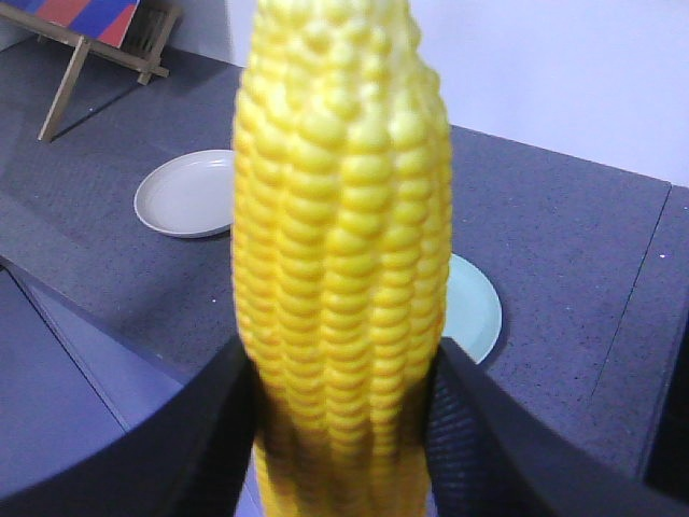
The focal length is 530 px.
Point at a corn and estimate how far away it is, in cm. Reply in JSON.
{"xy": [342, 204], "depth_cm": 7.8}
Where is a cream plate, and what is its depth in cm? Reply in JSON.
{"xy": [185, 198], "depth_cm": 82.7}
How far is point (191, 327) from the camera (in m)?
0.656
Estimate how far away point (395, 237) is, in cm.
8.2
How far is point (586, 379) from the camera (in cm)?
55.5
